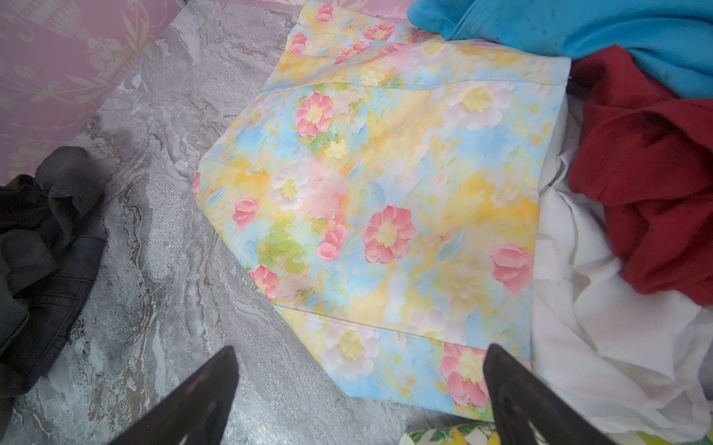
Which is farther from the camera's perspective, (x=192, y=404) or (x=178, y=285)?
(x=178, y=285)

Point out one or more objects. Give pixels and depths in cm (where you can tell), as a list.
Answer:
- white cloth (617, 365): 17.0 cm
- black cloth (39, 250)
- floral cloth (386, 192): 22.9 cm

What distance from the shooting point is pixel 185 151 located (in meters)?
0.360

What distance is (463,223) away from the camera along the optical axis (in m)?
0.193

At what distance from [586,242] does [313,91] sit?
28.8 cm

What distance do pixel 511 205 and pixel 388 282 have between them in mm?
112

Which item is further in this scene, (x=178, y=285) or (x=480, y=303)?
(x=178, y=285)

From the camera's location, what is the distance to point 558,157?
0.207 meters

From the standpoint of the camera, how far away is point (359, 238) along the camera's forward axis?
0.764 feet

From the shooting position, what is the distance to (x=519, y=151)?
0.191 meters

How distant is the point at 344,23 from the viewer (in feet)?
1.185

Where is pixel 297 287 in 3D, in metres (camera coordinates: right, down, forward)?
(-0.059, 0.065, 0.243)

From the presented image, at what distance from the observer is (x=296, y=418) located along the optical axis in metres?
0.219

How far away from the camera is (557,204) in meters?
0.201

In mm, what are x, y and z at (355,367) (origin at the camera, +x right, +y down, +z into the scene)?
(-2, 118, 209)

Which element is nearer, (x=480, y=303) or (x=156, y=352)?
(x=480, y=303)

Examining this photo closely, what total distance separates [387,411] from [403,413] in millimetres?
12

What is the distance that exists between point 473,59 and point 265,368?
1.065 feet
